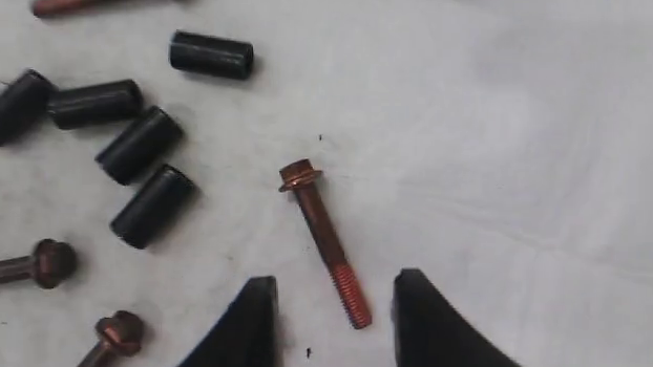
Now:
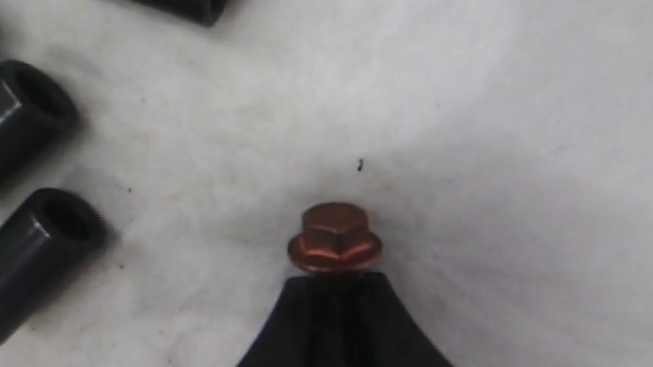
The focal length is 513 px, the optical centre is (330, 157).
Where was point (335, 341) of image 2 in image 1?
[315, 222]
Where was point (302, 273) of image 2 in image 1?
[296, 199]
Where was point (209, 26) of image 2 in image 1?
[242, 83]
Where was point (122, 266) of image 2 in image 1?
[204, 208]
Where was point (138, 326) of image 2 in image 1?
[212, 241]
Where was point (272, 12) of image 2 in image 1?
[269, 75]
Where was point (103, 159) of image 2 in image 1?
[194, 152]
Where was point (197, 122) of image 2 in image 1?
[239, 128]
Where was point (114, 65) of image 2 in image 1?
[200, 107]
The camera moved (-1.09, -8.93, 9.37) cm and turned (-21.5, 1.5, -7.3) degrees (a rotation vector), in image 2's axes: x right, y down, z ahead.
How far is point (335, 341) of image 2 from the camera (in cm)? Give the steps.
In image 1: (315, 222)
Lens distortion: small
Without the rotation = (315, 222) rotated by (21.5, -1.5, 7.3) degrees = (305, 23)
Disparity in y = 23 - 341 = -318 px
Pixels from centre = 23 - 157 = -134 px
Depth = (focal length * move down - pixels from centre * move ahead) / disparity = (513 * (-8.93) - (-134) * 9.37) / (-318) = (-4581.09 - (-1255.58)) / (-318) = -3325.51 / (-318) = 10.5 cm
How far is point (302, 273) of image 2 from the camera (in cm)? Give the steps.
In image 1: (296, 199)
Lens distortion: small
Without the rotation = (296, 199) rotated by (21.5, -1.5, 7.3) degrees = (288, -4)
Disparity in y = -4 - 273 = -277 px
Pixels from centre = -4 - 157 = -161 px
Depth = (focal length * move down - pixels from centre * move ahead) / disparity = (513 * (-8.93) - (-161) * 9.37) / (-277) = (-4581.09 - (-1508.57)) / (-277) = -3072.52 / (-277) = 11.1 cm
